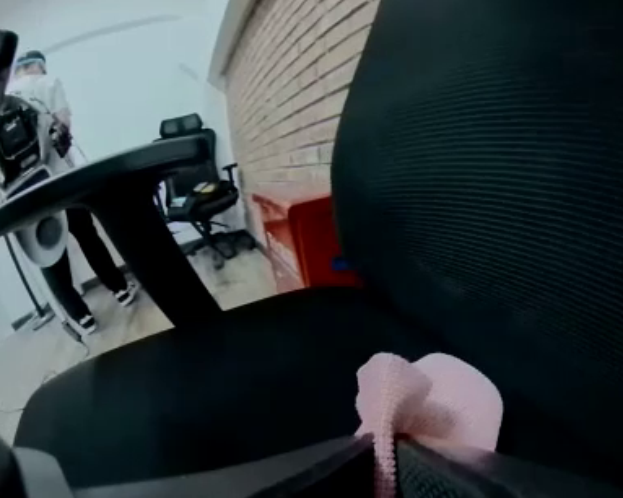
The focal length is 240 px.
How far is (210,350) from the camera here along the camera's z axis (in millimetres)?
215

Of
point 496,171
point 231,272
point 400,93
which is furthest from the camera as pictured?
point 231,272

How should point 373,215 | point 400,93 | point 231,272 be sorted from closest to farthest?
1. point 400,93
2. point 373,215
3. point 231,272

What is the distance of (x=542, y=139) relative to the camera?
8.7 centimetres

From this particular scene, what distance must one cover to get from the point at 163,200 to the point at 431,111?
228.5cm

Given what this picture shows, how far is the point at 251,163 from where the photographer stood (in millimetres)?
1644

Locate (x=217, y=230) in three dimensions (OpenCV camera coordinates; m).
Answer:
(-0.883, -0.192, 2.411)

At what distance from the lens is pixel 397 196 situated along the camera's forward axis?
184mm

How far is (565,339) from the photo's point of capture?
77 mm

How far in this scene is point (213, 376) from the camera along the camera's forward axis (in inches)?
7.29

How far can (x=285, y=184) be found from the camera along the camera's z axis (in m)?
1.114

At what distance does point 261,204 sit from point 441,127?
1.817 feet

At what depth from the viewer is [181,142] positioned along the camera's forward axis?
0.782 feet

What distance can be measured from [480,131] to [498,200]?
0.042m

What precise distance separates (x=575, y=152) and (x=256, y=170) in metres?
1.621

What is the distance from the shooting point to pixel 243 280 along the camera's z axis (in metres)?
1.590

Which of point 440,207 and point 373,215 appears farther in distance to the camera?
point 373,215

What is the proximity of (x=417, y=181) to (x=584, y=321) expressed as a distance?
0.136 metres

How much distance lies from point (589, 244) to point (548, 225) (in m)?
0.023

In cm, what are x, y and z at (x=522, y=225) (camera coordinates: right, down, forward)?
(10.7, -1.9, 10.1)

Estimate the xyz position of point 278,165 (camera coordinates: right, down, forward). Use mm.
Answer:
(-149, -369, 1137)

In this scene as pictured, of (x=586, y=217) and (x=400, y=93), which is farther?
(x=400, y=93)

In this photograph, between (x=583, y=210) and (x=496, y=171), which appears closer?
(x=583, y=210)
